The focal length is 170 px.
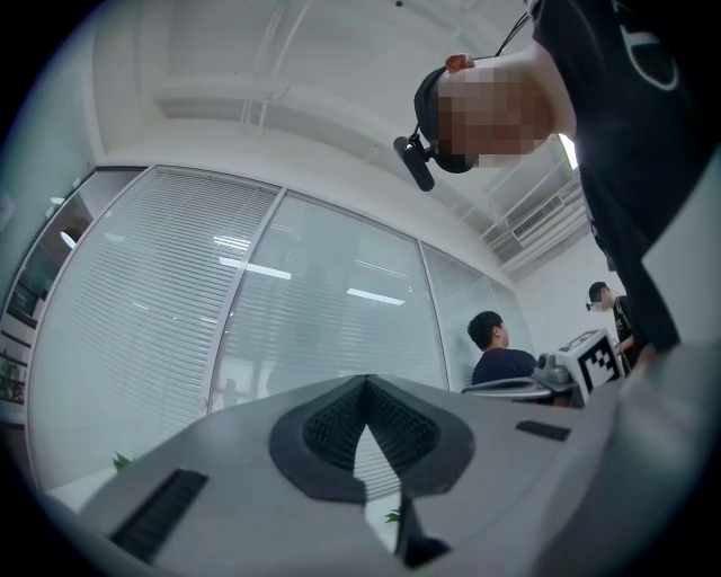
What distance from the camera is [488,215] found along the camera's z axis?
2337 millimetres

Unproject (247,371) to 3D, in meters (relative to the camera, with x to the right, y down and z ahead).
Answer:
(-0.408, 0.294, 0.498)

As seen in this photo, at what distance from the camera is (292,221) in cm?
92.9

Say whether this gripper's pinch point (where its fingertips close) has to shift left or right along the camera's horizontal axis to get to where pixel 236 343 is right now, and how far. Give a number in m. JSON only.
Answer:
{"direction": "left", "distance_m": 0.474}

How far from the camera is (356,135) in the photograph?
5.279 feet

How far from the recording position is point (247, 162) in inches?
40.03

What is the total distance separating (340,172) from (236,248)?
51.09 inches

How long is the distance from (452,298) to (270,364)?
4.169ft

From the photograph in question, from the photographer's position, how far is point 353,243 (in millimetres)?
1053

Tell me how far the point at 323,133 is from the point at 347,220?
1.477 metres

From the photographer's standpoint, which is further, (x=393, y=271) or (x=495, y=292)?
(x=495, y=292)

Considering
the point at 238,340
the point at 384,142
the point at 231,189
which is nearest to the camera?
the point at 238,340

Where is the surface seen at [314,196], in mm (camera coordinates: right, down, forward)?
(-344, -660, 1111)

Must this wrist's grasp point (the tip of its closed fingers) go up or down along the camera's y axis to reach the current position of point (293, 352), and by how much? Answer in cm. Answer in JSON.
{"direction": "down", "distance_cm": 19.4}

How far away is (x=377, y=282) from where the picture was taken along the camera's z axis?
981 mm

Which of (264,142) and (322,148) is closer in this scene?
(264,142)

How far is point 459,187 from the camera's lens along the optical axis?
202.8 cm

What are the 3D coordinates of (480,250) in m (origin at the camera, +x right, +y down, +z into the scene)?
(1.768, -0.565, 2.226)

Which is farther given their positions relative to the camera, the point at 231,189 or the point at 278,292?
the point at 231,189

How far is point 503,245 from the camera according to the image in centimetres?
253.2

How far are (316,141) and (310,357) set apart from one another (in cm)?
236.2

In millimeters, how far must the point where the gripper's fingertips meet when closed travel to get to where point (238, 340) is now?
645

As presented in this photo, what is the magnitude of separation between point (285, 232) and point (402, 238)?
2.958 feet

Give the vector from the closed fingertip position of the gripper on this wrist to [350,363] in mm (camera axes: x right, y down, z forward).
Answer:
(-58, 264, 571)

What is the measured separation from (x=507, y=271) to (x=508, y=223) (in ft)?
2.789

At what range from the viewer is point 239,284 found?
62.9 cm

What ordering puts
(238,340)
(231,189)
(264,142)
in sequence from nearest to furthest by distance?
(238,340) → (231,189) → (264,142)
